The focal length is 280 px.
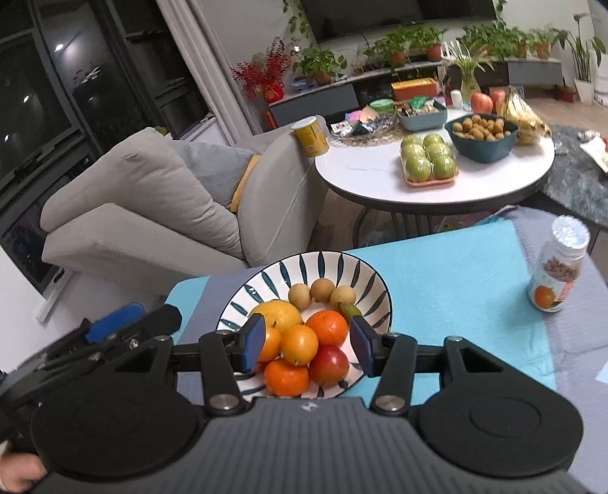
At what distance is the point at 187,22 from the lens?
1.430m

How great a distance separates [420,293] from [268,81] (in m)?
2.246

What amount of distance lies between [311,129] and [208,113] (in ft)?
4.986

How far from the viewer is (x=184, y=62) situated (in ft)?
5.556

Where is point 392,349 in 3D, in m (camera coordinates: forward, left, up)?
(0.083, -0.027, -0.031)

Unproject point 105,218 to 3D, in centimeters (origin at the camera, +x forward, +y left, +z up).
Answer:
(38.2, 33.7, 5.5)

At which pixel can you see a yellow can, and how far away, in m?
[311, 136], 0.840 m

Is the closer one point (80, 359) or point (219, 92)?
point (80, 359)

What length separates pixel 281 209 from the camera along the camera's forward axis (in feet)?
2.593

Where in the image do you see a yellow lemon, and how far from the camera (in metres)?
[279,315], 0.253 metres

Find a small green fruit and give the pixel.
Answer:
(352, 310)

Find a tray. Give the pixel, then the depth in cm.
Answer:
(429, 162), 54.8 cm

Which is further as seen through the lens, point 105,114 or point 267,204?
point 105,114

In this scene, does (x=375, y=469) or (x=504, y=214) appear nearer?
(x=375, y=469)

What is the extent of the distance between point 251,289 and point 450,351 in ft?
0.864

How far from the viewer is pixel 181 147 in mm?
684

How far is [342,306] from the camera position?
25.4 centimetres

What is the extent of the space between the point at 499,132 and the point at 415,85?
47.8cm

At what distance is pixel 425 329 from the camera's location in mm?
238

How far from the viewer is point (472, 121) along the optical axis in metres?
0.600

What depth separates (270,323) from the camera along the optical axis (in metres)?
0.249

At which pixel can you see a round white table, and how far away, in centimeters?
(380, 175), 66.6 centimeters

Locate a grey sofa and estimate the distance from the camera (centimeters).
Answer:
(152, 213), 47.4 centimeters
